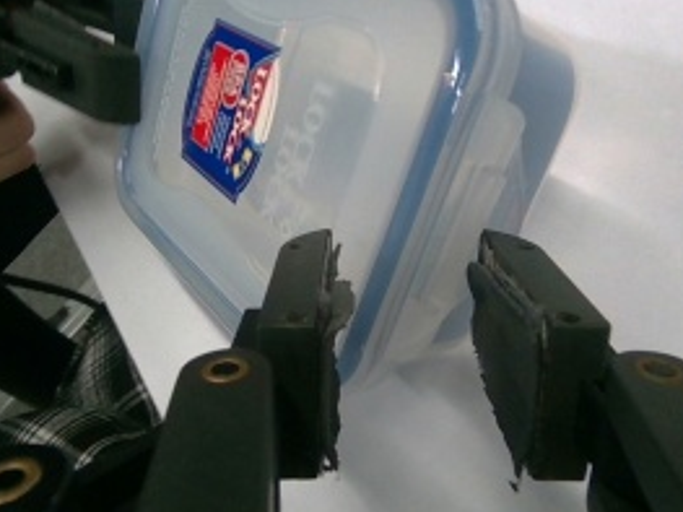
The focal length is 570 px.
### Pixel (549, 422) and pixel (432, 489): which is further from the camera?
Pixel (432, 489).

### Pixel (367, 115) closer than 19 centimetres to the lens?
Yes.

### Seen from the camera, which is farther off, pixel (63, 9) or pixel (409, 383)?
Pixel (63, 9).

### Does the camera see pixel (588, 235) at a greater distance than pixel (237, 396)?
Yes.

